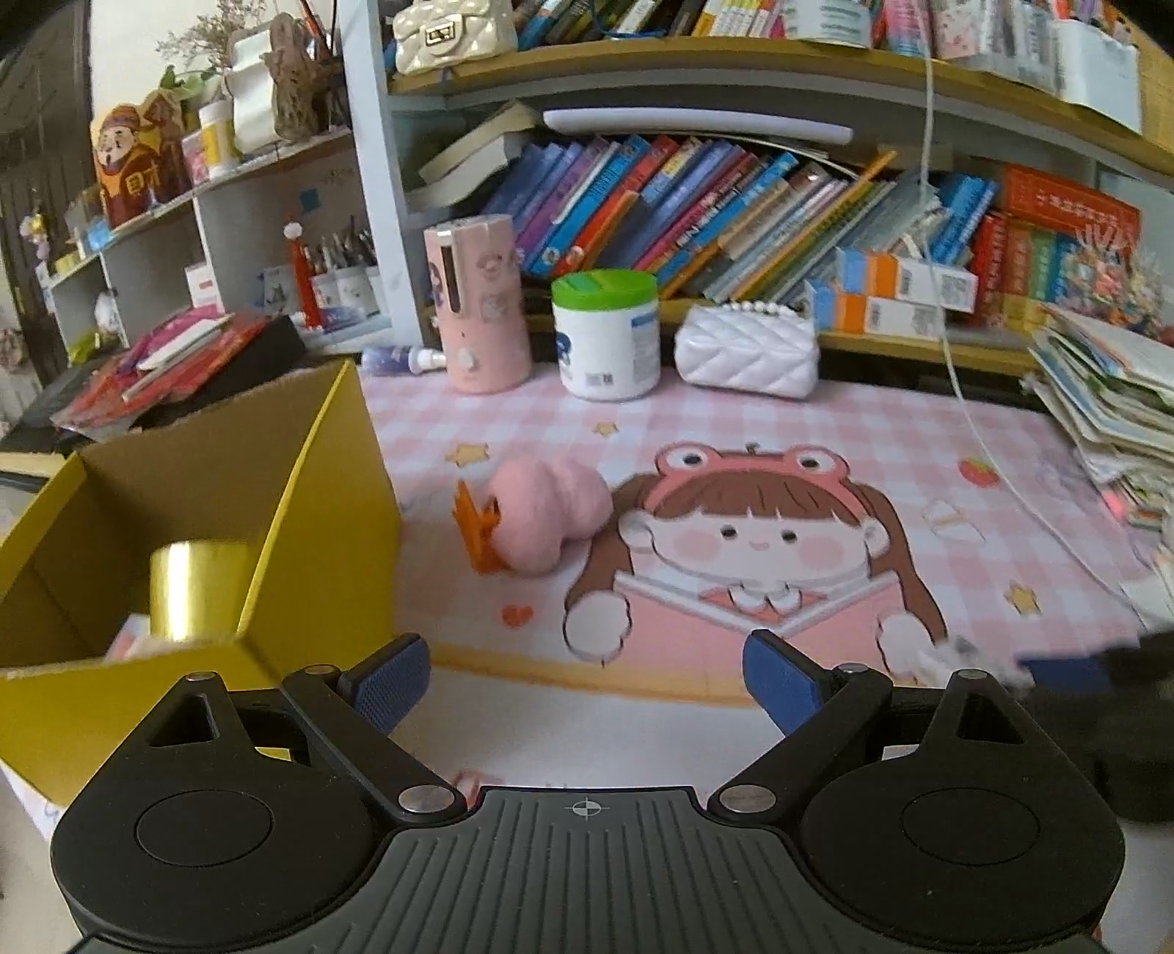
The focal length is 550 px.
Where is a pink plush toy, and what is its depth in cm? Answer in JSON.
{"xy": [548, 501], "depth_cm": 29.8}
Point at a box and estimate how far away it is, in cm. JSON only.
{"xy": [866, 273], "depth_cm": 45.2}
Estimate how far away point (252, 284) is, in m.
0.745
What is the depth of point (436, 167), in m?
0.516
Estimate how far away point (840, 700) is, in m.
0.084
